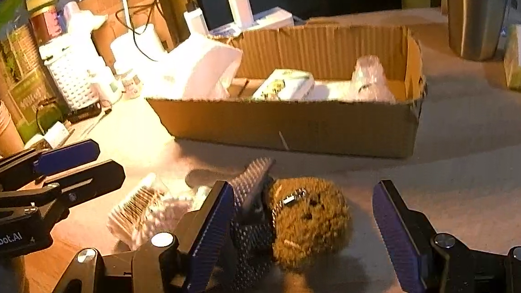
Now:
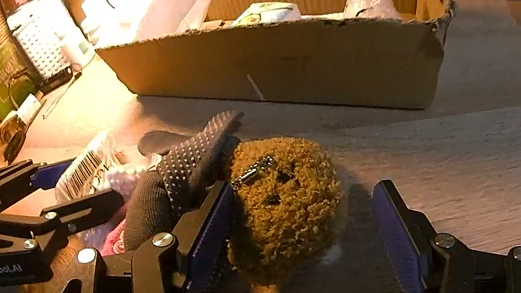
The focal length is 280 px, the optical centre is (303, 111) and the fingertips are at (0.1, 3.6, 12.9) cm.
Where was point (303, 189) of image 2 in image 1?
[326, 210]
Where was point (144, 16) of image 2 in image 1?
[190, 76]
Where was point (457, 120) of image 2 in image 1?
[430, 166]
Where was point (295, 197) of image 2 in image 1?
[322, 215]
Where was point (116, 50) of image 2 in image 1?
[168, 102]
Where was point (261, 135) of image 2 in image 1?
[291, 175]
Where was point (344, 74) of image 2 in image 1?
[350, 135]
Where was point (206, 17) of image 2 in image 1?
[235, 75]
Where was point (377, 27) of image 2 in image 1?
[374, 106]
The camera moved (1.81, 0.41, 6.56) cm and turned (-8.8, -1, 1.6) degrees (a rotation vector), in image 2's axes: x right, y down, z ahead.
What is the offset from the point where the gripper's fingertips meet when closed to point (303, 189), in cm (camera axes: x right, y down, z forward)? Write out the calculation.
Match in image 1: (326, 210)
Lens distortion: small
With the camera's turn undone = (326, 210) rotated by (8.8, 1, -1.6) degrees = (332, 163)
Shift in x = 332 - 303 = 29 px
Pixels from centre = 332 - 303 = 29 px
Depth = (focal length * move right - pixels from centre * move ahead) / shift = (280 * 1.81 - 29 * 6.56) / 29 = (506.8 - 190.24) / 29 = 316.56 / 29 = 10.9 cm
Right of the camera = (x - centre x) * depth / focal length = (303 - 303) * 10.9 / 280 = 0.0 cm
Down from the camera = (y - centre y) * depth / focal length = (189 - 111) * 10.9 / 280 = 3.0 cm
Offset = (right, down, depth) - fingertips = (0.0, 3.0, 10.9) - (0.1, 3.6, 12.9) = (-0.1, -0.6, -2.0) cm
Would the fingertips close on that exact spot? maybe
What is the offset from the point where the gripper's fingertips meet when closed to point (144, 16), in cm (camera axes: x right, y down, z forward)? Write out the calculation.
Match in image 1: (190, 76)
Lens distortion: too large to triangulate
Depth by eye ~ 19.1 cm
Right of the camera ~ -12.8 cm
Down from the camera ~ -7.7 cm
Offset = (right, down, depth) - fingertips = (-12.8, -7.7, 19.1) - (0.1, 3.6, 12.9) = (-12.9, -11.3, 6.2) cm
Would the fingertips close on that exact spot? no
